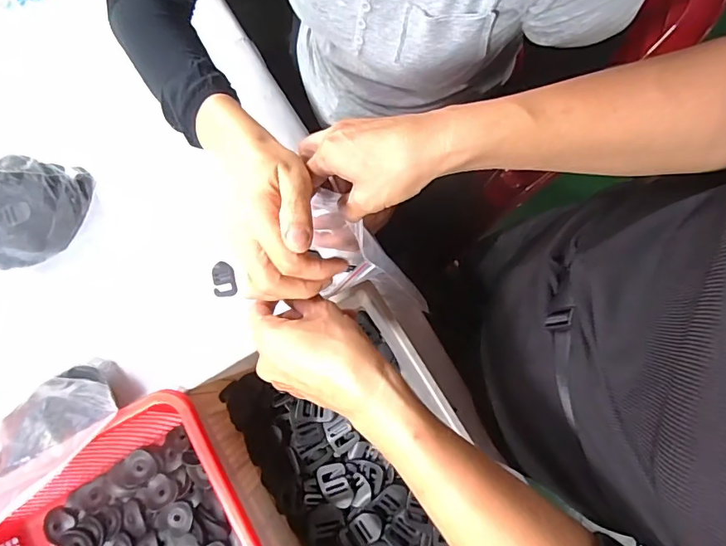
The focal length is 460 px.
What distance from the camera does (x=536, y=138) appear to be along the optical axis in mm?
282

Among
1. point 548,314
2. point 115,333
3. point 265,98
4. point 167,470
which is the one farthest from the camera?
point 265,98

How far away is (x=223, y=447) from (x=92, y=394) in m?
0.13

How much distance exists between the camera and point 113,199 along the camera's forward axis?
1.772ft

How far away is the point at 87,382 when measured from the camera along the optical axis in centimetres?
43.0

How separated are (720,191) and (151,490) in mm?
541

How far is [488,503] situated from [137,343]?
0.42 m

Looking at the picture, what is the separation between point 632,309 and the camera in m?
0.27

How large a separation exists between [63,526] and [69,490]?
0.114ft

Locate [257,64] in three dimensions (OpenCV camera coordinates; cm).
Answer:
(-13.4, -26.3, 57.7)

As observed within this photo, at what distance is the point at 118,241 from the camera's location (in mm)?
537

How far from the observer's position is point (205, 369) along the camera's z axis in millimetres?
505

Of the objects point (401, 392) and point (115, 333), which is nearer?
point (401, 392)

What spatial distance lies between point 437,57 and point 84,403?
0.44m

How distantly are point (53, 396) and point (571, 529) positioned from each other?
1.421ft

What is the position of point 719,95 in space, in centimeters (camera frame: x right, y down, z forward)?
(20.3, -10.1, 26.9)

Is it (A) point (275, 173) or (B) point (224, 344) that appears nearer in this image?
(A) point (275, 173)

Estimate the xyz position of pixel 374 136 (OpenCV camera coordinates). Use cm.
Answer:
(0.7, -8.8, 29.6)

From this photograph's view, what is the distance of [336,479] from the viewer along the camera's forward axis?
459 millimetres

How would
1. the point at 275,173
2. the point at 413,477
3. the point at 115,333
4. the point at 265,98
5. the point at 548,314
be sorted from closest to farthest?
the point at 413,477 < the point at 275,173 < the point at 548,314 < the point at 115,333 < the point at 265,98

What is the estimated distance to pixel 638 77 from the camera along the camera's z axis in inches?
11.02

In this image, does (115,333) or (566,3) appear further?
(115,333)

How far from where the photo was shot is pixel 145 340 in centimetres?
51.7
